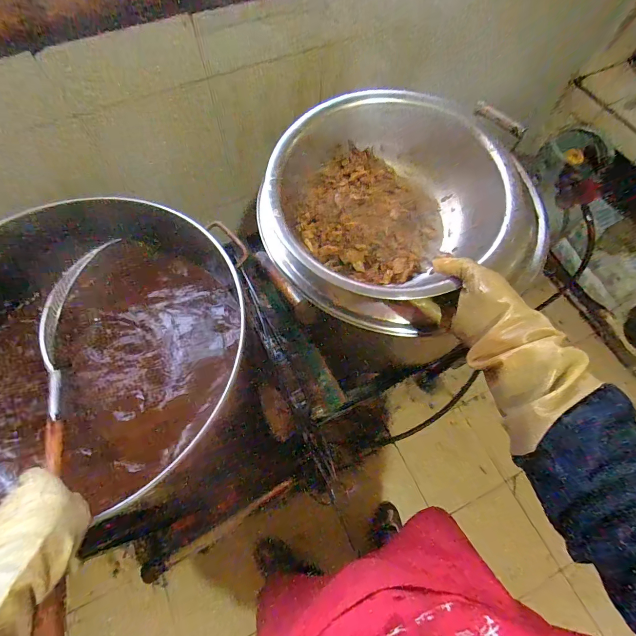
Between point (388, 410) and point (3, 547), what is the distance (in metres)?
0.647

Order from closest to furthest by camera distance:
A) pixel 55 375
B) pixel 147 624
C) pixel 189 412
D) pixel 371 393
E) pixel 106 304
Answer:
pixel 55 375 < pixel 189 412 < pixel 106 304 < pixel 371 393 < pixel 147 624

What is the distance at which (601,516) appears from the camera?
0.296m

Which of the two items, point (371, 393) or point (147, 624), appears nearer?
point (371, 393)

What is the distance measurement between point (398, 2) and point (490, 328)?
0.697 m

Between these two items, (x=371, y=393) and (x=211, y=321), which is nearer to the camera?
(x=211, y=321)

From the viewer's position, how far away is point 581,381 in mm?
326

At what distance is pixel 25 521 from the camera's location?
1.034 ft

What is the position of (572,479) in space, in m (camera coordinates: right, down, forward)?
(0.227, 0.144, 0.314)

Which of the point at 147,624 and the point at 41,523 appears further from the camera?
the point at 147,624

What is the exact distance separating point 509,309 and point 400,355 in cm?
39.4

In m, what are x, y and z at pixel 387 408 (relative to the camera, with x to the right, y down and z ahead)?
(0.156, 0.203, 0.785)

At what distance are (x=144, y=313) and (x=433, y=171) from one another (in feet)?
1.913

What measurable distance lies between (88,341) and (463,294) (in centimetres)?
62.9

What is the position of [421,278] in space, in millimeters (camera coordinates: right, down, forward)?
(158, -61, 537)

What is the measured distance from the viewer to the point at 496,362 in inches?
14.38

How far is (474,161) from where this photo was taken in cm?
52.8

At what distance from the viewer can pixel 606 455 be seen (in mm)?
299

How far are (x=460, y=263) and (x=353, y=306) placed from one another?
191 mm

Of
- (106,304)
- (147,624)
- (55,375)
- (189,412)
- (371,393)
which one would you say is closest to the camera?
(55,375)

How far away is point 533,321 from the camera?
35.8cm

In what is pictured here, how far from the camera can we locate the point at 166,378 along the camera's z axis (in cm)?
63.2

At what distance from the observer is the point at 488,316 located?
38.0 centimetres
